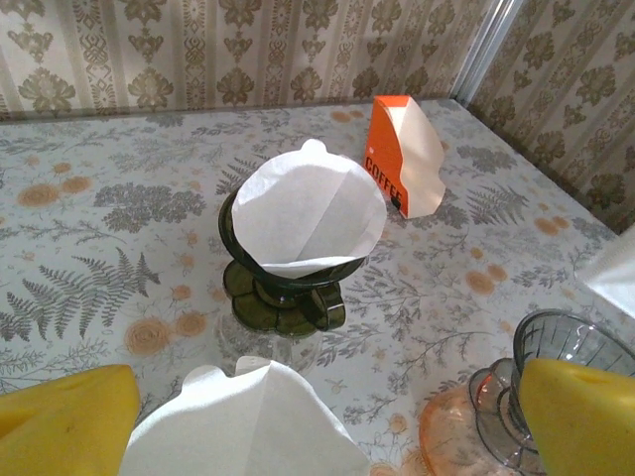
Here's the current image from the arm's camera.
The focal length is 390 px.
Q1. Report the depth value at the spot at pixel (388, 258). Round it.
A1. 0.51 metres

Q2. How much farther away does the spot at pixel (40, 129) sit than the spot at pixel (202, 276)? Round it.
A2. 0.10 metres

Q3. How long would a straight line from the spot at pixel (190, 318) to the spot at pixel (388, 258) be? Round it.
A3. 0.26 metres

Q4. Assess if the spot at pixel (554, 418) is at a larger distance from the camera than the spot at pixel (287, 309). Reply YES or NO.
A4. NO

